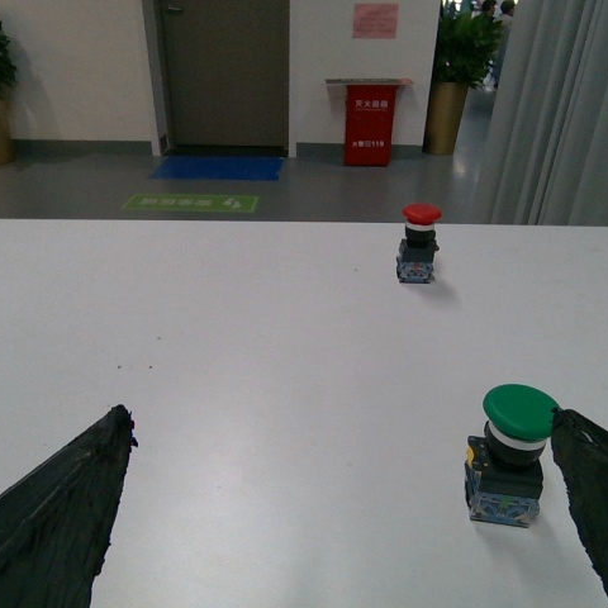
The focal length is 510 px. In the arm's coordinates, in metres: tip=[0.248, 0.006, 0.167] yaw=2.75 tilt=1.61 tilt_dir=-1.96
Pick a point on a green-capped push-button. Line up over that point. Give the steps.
Green-capped push-button: at (516, 454)
Where the gripper would land: below the image
Offset right in the image: about 0.095 m
Offset up in the image: about 0.102 m
Image right, in the arm's axes = (cos(yaw), sin(yaw)) = (cos(2.75), sin(2.75)) = (-0.924, 0.382)
Image up, in the arm's axes = (-sin(yaw), cos(yaw)) = (-0.382, -0.924)
Move = offset right * image right + offset up * image up = 0.095 * (-0.924, 0.382) + 0.102 * (-0.382, -0.924) = (-0.127, -0.058) m
Goal = tip + move = (0.248, 0.006) + (-0.127, -0.058) = (0.121, -0.052) m
Distance to move = sqrt((-0.127)^2 + (-0.058)^2) = 0.140 m
Already lined up (within 0.02 m)? 0.140 >= 0.02, so no
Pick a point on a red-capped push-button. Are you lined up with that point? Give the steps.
Red-capped push-button: at (418, 245)
Where the gripper would land: below the image
Offset right in the image: about 0.114 m
Offset up in the image: about 0.393 m
Image right, in the arm's axes = (cos(yaw), sin(yaw)) = (cos(2.75), sin(2.75)) = (-0.924, 0.382)
Image up, in the arm's axes = (-sin(yaw), cos(yaw)) = (-0.382, -0.924)
Move = offset right * image right + offset up * image up = 0.114 * (-0.924, 0.382) + 0.393 * (-0.382, -0.924) = (-0.255, -0.320) m
Goal = tip + move = (0.248, 0.006) + (-0.255, -0.320) = (-0.007, -0.314) m
Distance to move = sqrt((-0.255)^2 + (-0.320)^2) = 0.409 m
Lined up (within 0.02 m)? 0.409 >= 0.02, so no
